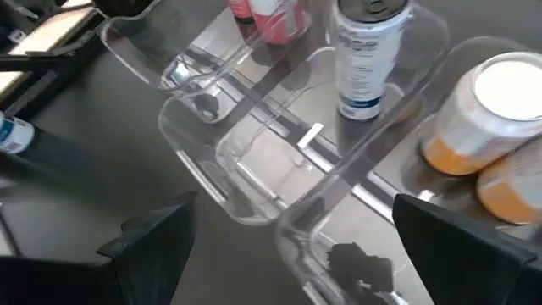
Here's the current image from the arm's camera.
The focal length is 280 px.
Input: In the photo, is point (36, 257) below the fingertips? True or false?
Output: true
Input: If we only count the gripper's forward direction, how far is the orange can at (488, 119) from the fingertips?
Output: 9.5 cm
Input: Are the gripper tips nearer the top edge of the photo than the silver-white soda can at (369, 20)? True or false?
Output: false
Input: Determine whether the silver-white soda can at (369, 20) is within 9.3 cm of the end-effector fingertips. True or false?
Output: false
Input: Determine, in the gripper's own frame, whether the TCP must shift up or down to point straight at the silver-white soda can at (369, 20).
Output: up
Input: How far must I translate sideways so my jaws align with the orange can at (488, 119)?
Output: right by 14.3 cm
